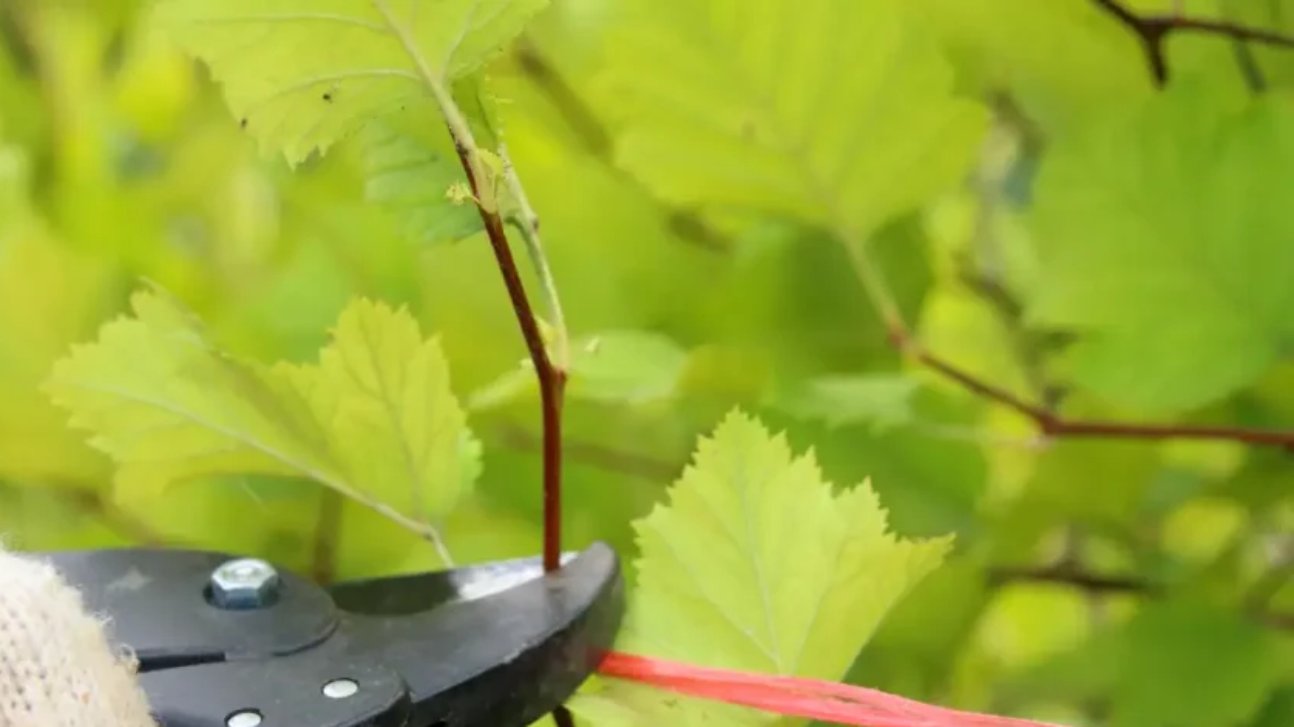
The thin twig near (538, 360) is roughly 0.3 cm across.
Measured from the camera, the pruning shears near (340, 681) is 38.8 cm away.
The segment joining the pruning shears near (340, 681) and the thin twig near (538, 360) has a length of 6.8 cm.
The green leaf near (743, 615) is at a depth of 41.6 cm.
